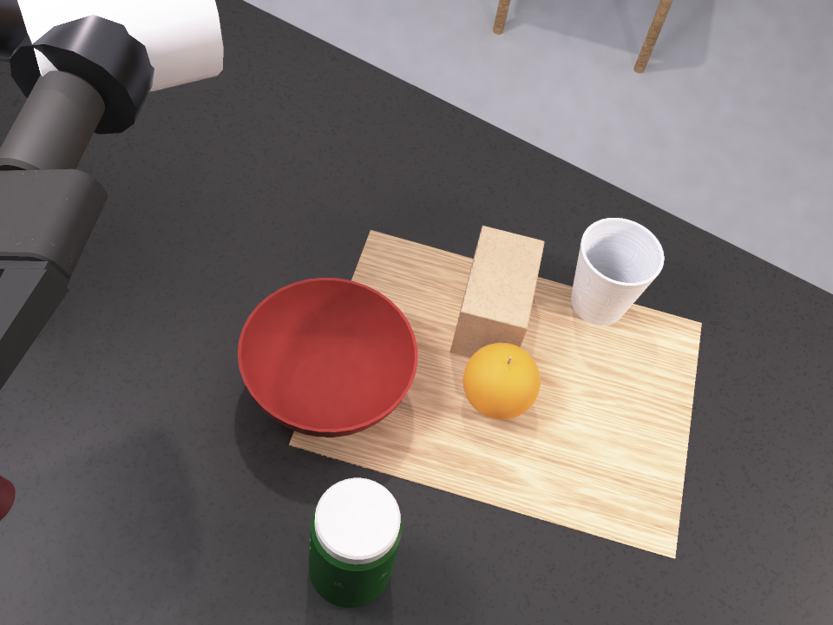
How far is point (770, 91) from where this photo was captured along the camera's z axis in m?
2.491

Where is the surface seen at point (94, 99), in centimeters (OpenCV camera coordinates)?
(-20.6, -13.6, 61.2)

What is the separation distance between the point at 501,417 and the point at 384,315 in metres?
0.148

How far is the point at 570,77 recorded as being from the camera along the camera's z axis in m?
2.435

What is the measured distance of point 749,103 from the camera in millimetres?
2456

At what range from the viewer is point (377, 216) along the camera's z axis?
104.2 centimetres

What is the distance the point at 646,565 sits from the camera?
85.7cm

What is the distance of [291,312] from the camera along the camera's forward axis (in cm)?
92.2

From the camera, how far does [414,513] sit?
0.859 meters

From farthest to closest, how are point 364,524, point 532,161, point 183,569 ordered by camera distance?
point 532,161 > point 183,569 > point 364,524

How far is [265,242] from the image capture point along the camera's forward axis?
3.300ft

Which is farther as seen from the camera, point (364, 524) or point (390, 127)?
point (390, 127)

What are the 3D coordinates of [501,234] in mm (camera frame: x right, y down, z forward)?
(84, -77, 948)

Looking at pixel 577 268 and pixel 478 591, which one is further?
pixel 577 268

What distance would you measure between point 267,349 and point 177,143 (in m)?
0.301

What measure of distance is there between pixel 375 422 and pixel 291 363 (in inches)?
4.98

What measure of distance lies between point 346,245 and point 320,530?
381 millimetres
